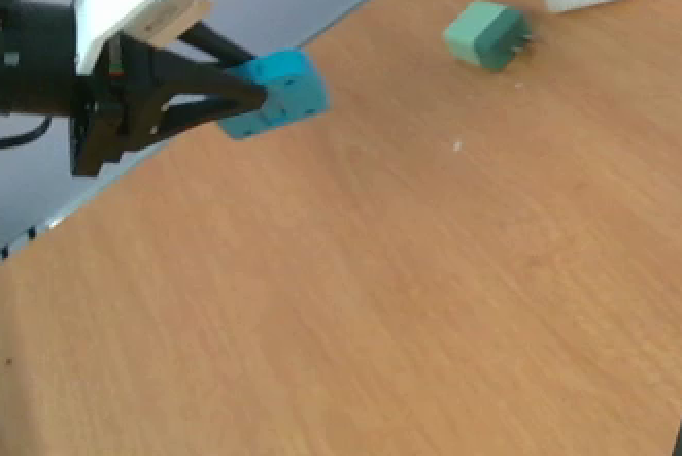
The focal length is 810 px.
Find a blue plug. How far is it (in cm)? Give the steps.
Location: (293, 83)
Endpoints: (256, 58), (279, 127)
Size in pixels = √((279 − 256)² + (127 − 58)²) = 73 px
Actual size ≈ 4.3 cm
Depth = focal length × actual size / size in pixels = 810 × 4.3 / 73 = 47.7 cm
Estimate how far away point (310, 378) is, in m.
0.47
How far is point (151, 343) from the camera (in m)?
0.54
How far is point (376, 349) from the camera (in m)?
0.46
